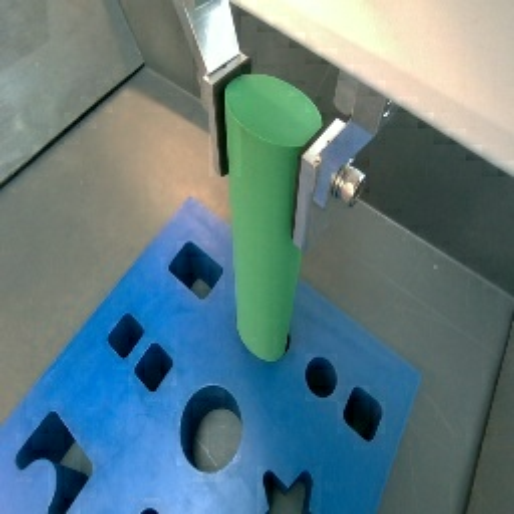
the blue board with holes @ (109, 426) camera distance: 21.9 centimeters
